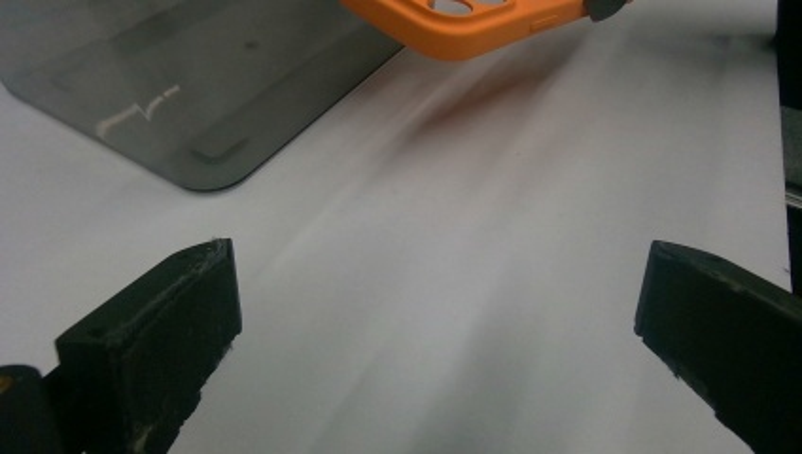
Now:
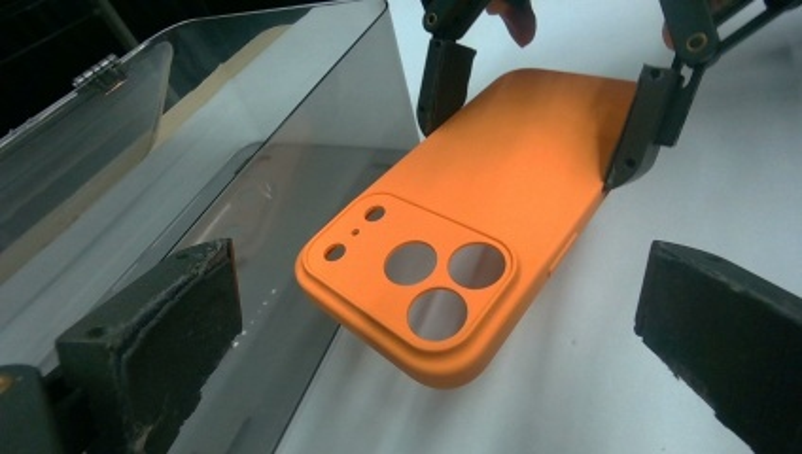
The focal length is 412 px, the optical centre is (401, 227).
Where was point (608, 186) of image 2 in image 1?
[584, 15]
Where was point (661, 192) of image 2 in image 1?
[608, 90]
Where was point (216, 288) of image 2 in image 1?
on the gripper
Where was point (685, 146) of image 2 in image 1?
[634, 70]
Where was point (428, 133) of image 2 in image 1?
moved
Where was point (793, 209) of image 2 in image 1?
[690, 121]
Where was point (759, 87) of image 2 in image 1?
[697, 51]
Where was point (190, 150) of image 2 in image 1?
out of view
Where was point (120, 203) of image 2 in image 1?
out of view
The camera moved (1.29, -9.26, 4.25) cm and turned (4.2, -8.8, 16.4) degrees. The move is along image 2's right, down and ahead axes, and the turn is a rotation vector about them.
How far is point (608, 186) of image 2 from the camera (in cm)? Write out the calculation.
In image 1: (584, 15)
Lens distortion: small
Without the rotation = (584, 15) rotated by (-4.2, 8.8, -16.4) degrees = (588, -14)
Shift in y = -14 - 186 = -200 px
Pixels from centre = -14 - 227 = -241 px
Depth = (focal length · move down - pixels from centre · move ahead) / shift = (412 · (-9.26) - (-241) · 4.25) / (-200) = (-3815.12 - (-1024.25)) / (-200) = -2790.87 / (-200) = 14.0 cm
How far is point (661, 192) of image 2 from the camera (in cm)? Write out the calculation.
In image 1: (608, 90)
Lens distortion: small
Without the rotation = (608, 90) rotated by (-4.2, 8.8, -16.4) degrees = (639, 48)
Shift in y = 48 - 192 = -144 px
Pixels from centre = 48 - 227 = -179 px
Depth = (focal length · move down - pixels from centre · move ahead) / shift = (412 · (-9.26) - (-179) · 4.25) / (-144) = (-3815.12 - (-760.75)) / (-144) = -3054.37 / (-144) = 21.2 cm
